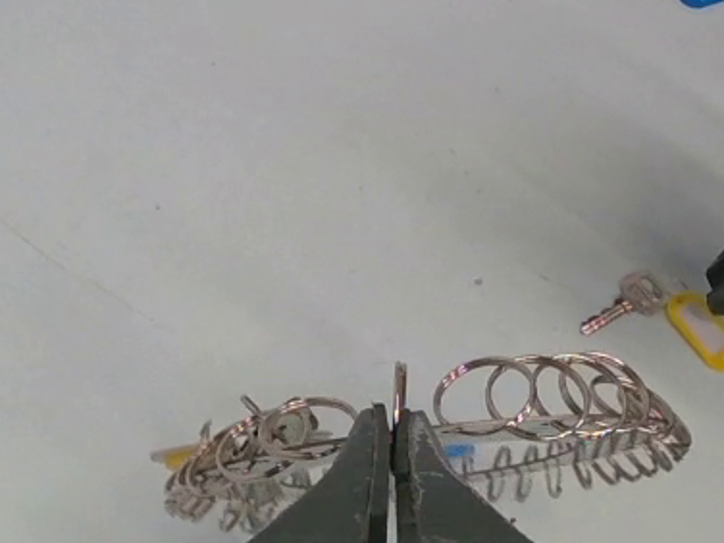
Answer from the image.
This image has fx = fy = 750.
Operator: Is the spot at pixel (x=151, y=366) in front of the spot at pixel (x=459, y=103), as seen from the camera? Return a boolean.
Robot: true
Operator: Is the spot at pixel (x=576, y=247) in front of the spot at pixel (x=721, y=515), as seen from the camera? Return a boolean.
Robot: false
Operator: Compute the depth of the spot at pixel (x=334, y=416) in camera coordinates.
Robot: around 0.365m
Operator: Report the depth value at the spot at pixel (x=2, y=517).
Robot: around 0.347m
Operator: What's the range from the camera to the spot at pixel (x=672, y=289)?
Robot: around 0.394m
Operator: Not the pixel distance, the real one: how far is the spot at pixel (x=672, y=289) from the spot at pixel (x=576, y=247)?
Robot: around 0.056m
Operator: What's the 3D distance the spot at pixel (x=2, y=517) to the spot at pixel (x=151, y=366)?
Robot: around 0.096m
